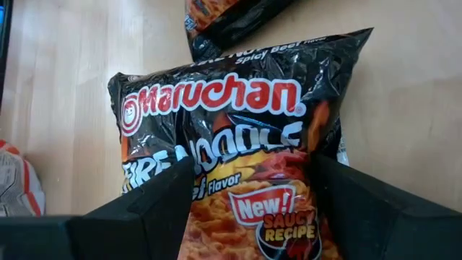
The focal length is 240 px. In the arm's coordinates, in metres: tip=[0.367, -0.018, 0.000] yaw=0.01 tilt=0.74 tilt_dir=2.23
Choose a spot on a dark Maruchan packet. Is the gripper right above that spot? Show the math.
Dark Maruchan packet: at (238, 137)
Spot straight below the gripper: (253, 170)
Offset right in the image: about 0.004 m
Offset up in the image: about 0.011 m
Image right, in the arm's axes = (cos(yaw), sin(yaw)) = (cos(0.01), sin(0.01)) = (1.000, 0.010)
Image up, in the arm's axes = (-sin(yaw), cos(yaw)) = (-0.010, 1.000)
Move = offset right * image right + offset up * image up = 0.004 * (1.000, 0.010) + 0.011 * (-0.010, 1.000) = (0.004, 0.011) m
Target = tip + move = (0.367, -0.018) + (0.004, 0.011) = (0.371, -0.007) m
Distance to move = sqrt(0.004^2 + 0.011^2) = 0.012 m
Lined up (within 0.02 m)? 0.012 < 0.02, so yes
